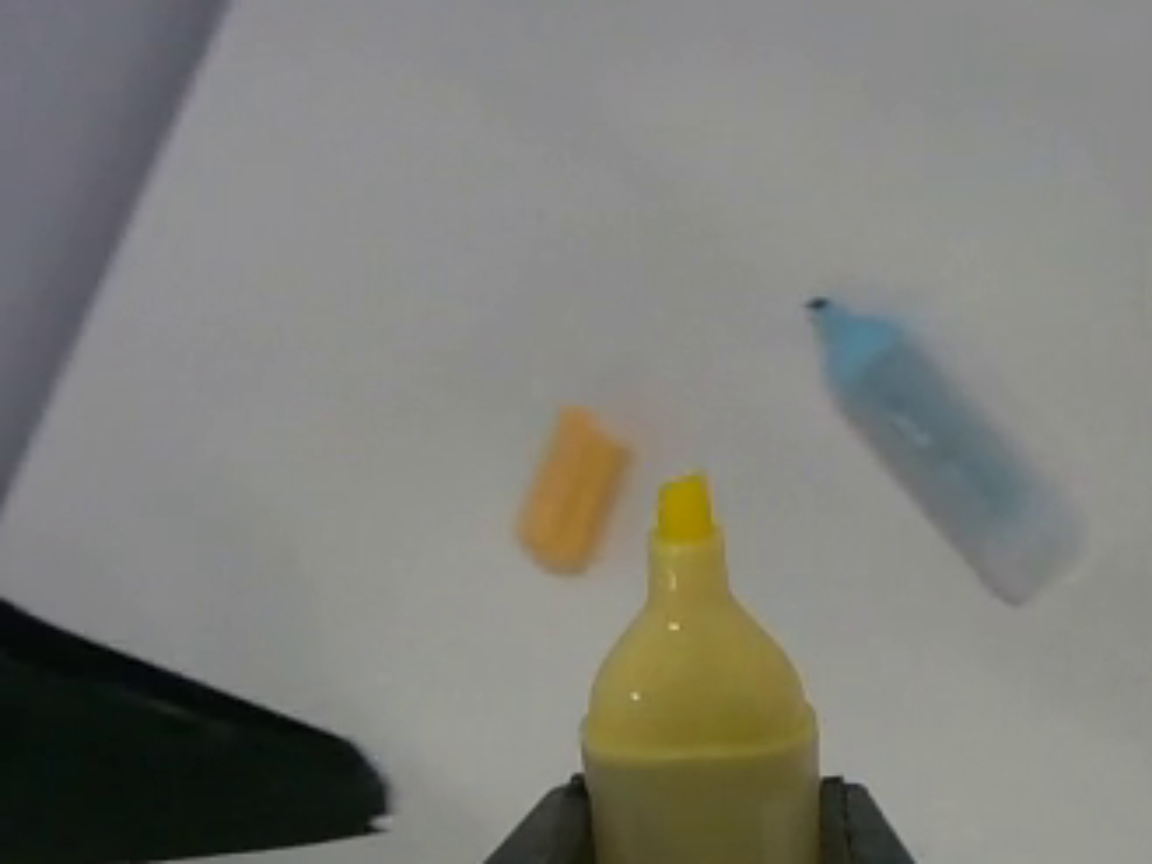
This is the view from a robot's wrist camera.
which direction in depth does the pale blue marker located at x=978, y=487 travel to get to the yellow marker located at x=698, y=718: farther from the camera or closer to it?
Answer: closer
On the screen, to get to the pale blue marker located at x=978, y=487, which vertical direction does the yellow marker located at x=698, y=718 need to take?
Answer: up
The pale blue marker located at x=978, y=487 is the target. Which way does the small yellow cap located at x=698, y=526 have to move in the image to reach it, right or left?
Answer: right
